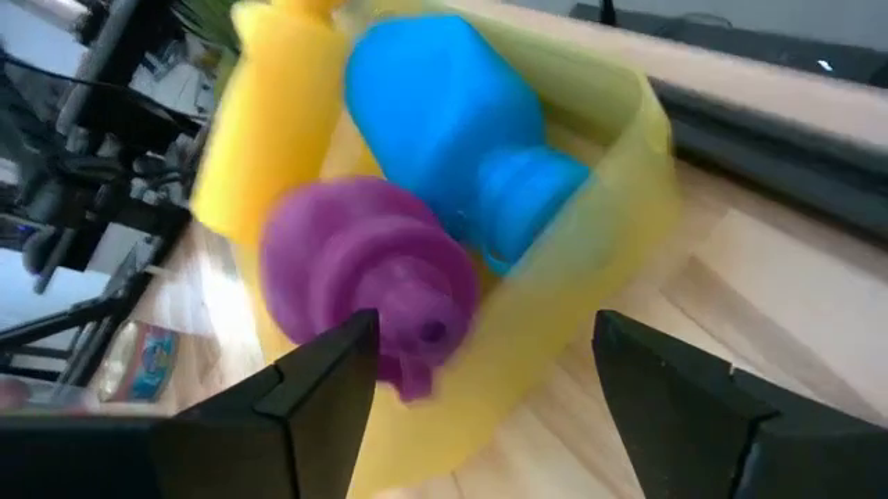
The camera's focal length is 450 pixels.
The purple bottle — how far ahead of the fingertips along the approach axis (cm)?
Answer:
2.1 cm
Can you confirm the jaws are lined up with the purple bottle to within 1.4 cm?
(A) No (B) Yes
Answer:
(A)
